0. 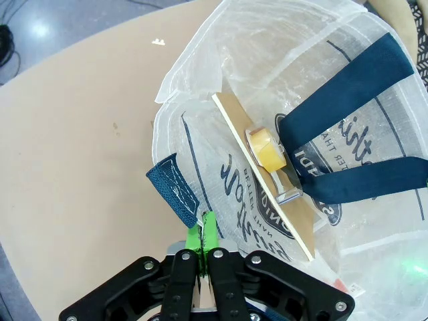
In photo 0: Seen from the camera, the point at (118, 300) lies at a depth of 80 mm.
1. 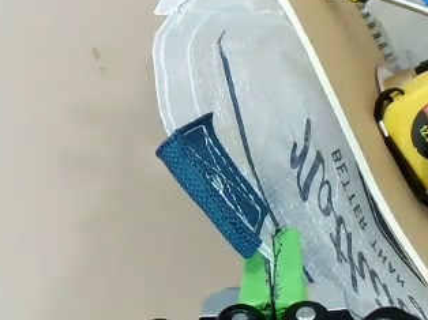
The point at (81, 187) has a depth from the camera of 365 mm.
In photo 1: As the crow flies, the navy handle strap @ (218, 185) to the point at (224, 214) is 8 mm.
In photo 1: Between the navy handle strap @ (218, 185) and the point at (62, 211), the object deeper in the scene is the point at (62, 211).
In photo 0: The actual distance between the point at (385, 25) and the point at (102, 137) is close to 369 mm.
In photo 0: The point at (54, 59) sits 329 mm from the camera.
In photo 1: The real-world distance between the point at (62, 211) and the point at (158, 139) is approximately 95 mm.
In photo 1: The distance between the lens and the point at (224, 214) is 136 mm.
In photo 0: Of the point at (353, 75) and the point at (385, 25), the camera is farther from the point at (353, 75).
